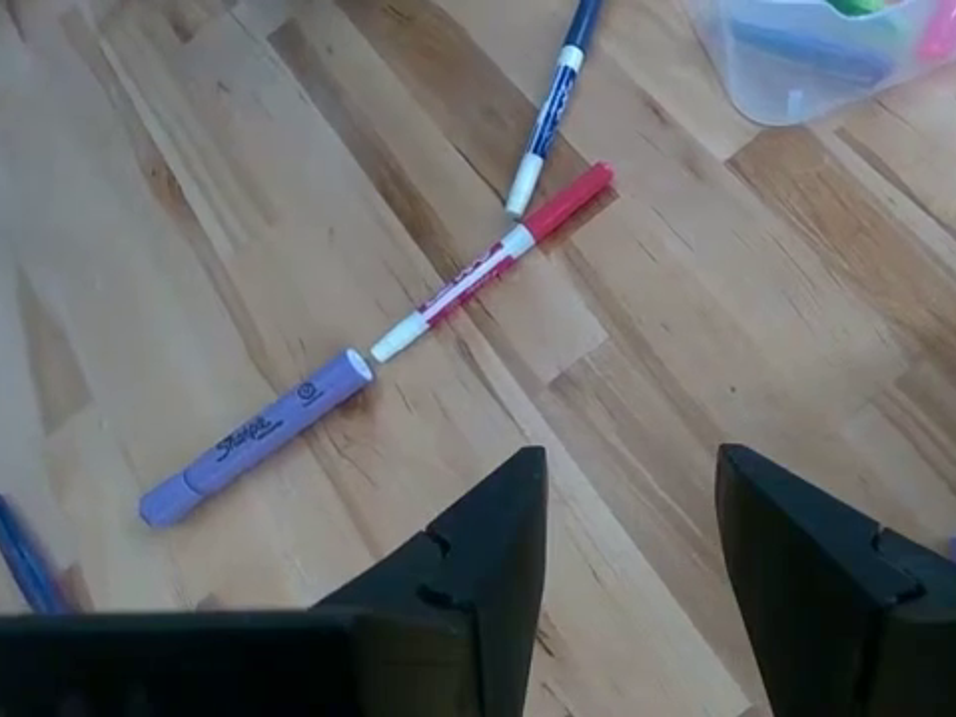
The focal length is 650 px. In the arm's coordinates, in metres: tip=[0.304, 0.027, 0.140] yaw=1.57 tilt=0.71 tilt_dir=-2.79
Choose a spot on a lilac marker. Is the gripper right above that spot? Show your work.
Lilac marker: at (346, 376)
Going straight down, the gripper lands at: (712, 521)
Offset right in the picture ≈ -0.153 m
Offset up in the picture ≈ 0.062 m
Picture right, in the arm's axes = (cos(yaw), sin(yaw)) = (cos(1.57), sin(1.57)) = (0.001, 1.000)
Picture up, in the arm's axes = (-sin(yaw), cos(yaw)) = (-1.000, 0.001)
Move = offset right × picture right + offset up × picture up = -0.153 × (0.001, 1.000) + 0.062 × (-1.000, 0.001) = (-0.062, -0.153) m
New position = tip + move = (0.304, 0.027) + (-0.062, -0.153) = (0.242, -0.126) m
Distance to move = √((-0.062)² + (-0.153)²) = 0.165 m
Lined up (within 0.02 m)? 0.165 ≥ 0.02, so no
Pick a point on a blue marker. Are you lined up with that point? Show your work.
Blue marker: at (571, 76)
Going straight down, the gripper lands at: (712, 521)
Offset right in the picture ≈ -0.054 m
Offset up in the picture ≈ 0.209 m
Picture right, in the arm's axes = (cos(yaw), sin(yaw)) = (cos(1.57), sin(1.57)) = (0.001, 1.000)
Picture up, in the arm's axes = (-sin(yaw), cos(yaw)) = (-1.000, 0.001)
Move = offset right × picture right + offset up × picture up = -0.054 × (0.001, 1.000) + 0.209 × (-1.000, 0.001) = (-0.209, -0.054) m
New position = tip + move = (0.304, 0.027) + (-0.209, -0.054) = (0.095, -0.027) m
Distance to move = √((-0.209)² + (-0.054)²) = 0.216 m
Lined up (within 0.02 m)? 0.216 ≥ 0.02, so no
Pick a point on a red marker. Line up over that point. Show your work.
Red marker: at (579, 192)
Going straight down, the gripper lands at: (712, 521)
Offset right in the picture ≈ -0.050 m
Offset up in the picture ≈ 0.144 m
Picture right, in the arm's axes = (cos(yaw), sin(yaw)) = (cos(1.57), sin(1.57)) = (0.001, 1.000)
Picture up, in the arm's axes = (-sin(yaw), cos(yaw)) = (-1.000, 0.001)
Move = offset right × picture right + offset up × picture up = -0.050 × (0.001, 1.000) + 0.144 × (-1.000, 0.001) = (-0.144, -0.050) m
New position = tip + move = (0.304, 0.027) + (-0.144, -0.050) = (0.160, -0.023) m
Distance to move = √((-0.144)² + (-0.050)²) = 0.152 m
Already lined up (within 0.02 m)? 0.152 ≥ 0.02, so no
